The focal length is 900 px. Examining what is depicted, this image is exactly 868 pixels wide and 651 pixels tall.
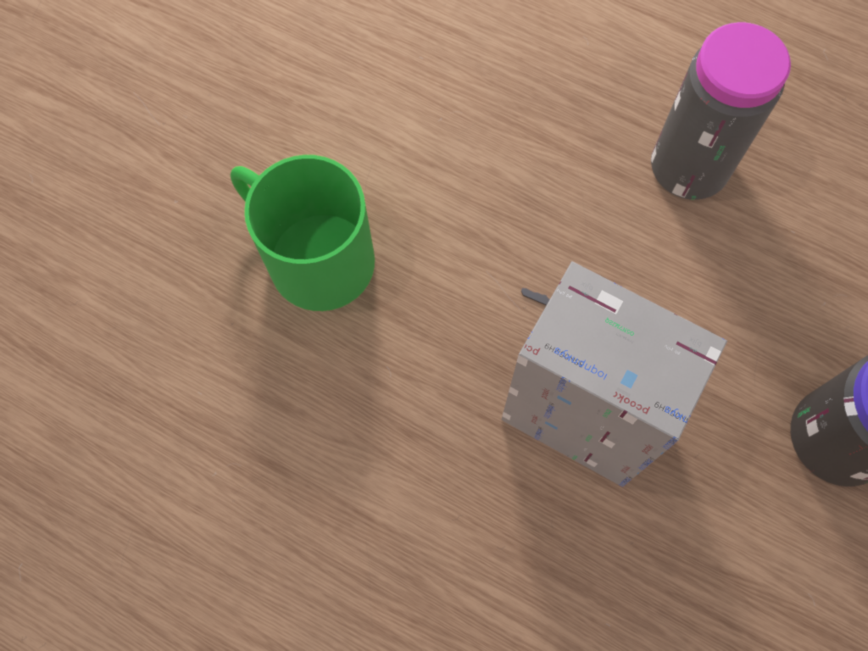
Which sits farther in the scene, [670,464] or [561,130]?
[561,130]

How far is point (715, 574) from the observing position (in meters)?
0.638

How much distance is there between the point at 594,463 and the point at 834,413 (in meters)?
0.162

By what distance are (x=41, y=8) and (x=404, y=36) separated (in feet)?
1.072

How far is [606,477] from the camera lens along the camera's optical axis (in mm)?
659

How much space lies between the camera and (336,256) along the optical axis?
62.0cm

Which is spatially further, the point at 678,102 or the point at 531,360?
the point at 678,102

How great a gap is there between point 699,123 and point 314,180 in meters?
0.282

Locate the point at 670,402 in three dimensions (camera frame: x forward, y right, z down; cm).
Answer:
(50.8, 13.3, 4.3)

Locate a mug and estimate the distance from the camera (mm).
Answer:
[308,227], 725 mm

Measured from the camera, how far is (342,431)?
0.674 metres

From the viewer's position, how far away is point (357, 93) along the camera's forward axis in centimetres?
77.0

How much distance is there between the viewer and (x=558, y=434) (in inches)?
24.61

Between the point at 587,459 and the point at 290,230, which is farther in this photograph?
the point at 290,230

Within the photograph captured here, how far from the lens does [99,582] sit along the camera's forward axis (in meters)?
0.640

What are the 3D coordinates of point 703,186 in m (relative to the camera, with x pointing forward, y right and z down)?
(0.705, 0.212, -0.109)

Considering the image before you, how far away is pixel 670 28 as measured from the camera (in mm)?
789

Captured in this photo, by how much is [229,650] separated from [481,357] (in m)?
0.277
